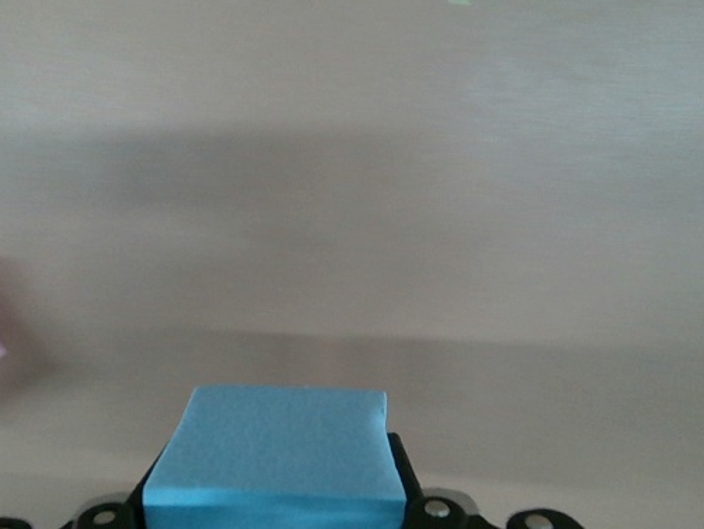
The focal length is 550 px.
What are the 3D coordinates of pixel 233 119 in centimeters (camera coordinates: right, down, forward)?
(-4.8, -5.8, 21.5)

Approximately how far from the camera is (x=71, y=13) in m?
0.210

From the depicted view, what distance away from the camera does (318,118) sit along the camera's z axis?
0.698 feet

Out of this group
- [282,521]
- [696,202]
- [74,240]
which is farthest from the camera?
[74,240]

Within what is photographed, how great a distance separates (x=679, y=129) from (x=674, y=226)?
0.035 m

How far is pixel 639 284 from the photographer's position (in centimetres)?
21.8

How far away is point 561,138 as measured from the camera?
0.208 metres

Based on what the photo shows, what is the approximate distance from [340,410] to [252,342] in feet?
0.289

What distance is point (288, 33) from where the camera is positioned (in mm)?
206

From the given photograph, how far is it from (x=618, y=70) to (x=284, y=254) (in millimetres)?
143

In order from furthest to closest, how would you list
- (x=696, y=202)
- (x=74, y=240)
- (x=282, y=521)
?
(x=74, y=240), (x=696, y=202), (x=282, y=521)

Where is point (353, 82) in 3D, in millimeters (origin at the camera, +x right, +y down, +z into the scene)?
(0, -69, 209)

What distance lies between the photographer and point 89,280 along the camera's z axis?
0.235 m

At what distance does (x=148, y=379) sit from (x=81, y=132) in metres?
0.111

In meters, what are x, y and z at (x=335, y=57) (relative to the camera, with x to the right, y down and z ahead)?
(-0.007, -0.079, 0.207)

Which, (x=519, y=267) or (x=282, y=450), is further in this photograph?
(x=519, y=267)

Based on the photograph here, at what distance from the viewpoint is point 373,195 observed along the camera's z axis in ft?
0.714

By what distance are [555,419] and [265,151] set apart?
0.533 ft

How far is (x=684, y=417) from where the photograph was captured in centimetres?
22.8

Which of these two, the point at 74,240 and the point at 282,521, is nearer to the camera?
the point at 282,521

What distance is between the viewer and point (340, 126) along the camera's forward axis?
213mm

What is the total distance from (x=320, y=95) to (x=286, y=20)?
0.031 metres
